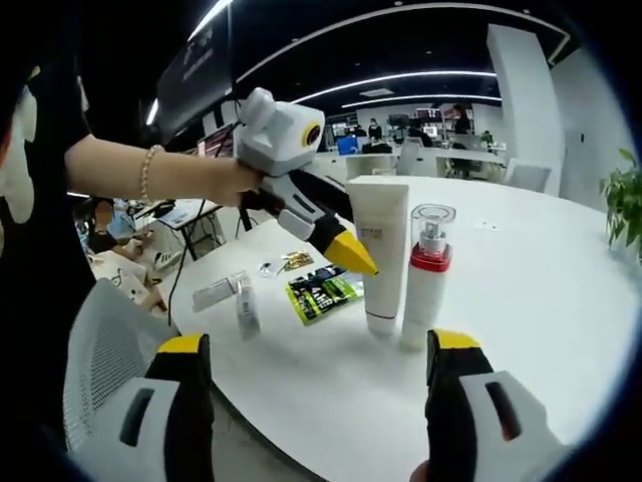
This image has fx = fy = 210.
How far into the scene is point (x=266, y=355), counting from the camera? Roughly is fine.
roughly 25 cm
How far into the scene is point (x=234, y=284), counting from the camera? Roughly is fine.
roughly 39 cm
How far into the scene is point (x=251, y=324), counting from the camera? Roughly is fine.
roughly 31 cm
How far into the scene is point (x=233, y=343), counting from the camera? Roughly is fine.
roughly 27 cm
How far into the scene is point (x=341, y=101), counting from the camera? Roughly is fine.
roughly 517 cm
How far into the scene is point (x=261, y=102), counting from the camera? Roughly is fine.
roughly 15 cm
